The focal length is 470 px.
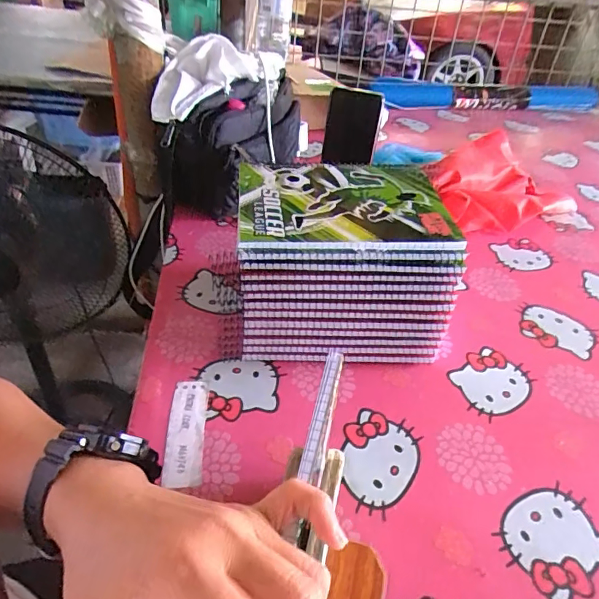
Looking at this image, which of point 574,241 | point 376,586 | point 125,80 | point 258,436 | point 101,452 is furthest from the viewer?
point 574,241

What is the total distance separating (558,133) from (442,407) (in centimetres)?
91.6

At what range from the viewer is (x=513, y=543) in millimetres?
361

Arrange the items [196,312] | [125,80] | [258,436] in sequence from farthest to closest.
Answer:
[125,80], [196,312], [258,436]

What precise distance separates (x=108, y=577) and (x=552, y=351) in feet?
1.62

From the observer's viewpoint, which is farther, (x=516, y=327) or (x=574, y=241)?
(x=574, y=241)

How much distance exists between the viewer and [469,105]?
113.0 cm

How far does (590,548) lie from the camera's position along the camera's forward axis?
361mm

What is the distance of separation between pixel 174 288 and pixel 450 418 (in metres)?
0.34

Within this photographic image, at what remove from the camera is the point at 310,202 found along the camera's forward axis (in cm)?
44.2

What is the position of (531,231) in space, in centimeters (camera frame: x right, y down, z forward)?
(34.2, -10.1, 69.1)

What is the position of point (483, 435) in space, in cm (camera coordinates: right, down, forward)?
(17.0, 12.5, 43.2)

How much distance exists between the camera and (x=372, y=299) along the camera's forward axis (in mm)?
435

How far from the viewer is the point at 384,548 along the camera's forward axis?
1.157ft

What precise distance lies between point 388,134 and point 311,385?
72.5cm

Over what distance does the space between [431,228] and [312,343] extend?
0.513 ft

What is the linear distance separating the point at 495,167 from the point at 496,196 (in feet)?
0.28

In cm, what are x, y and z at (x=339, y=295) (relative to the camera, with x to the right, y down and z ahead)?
(3.6, -0.4, 42.7)

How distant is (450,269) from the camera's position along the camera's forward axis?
413 millimetres

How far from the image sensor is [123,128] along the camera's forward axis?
0.65m

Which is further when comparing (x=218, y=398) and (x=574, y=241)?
(x=574, y=241)

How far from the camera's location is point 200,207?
26.32 inches

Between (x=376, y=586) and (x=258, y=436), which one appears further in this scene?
(x=258, y=436)
